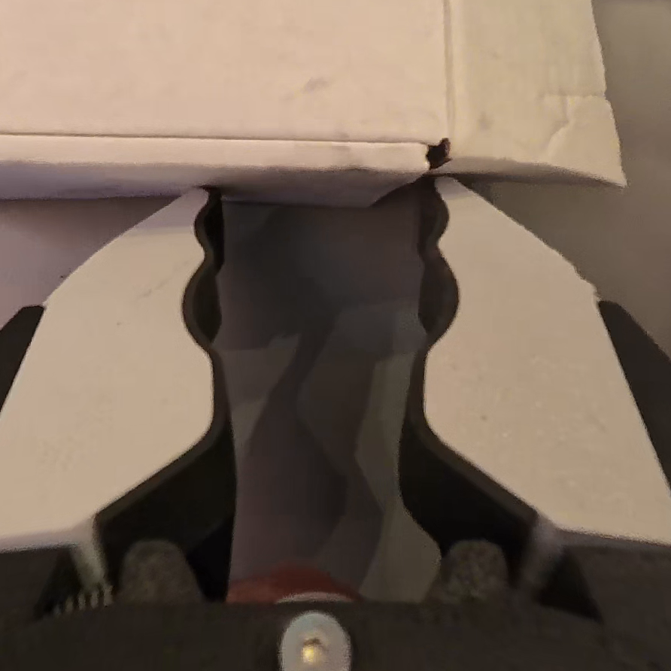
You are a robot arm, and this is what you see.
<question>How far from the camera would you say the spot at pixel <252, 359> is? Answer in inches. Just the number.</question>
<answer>6.1</answer>
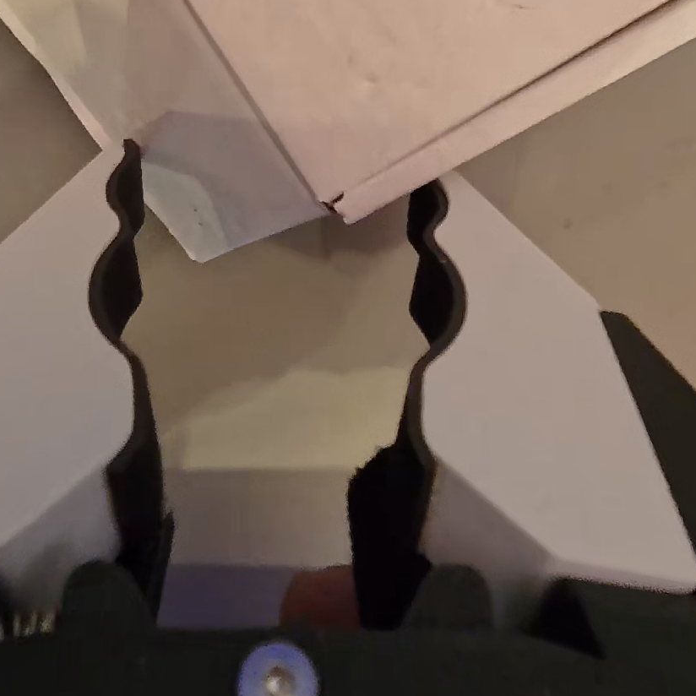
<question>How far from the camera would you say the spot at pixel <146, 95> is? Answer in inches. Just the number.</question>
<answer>5.0</answer>
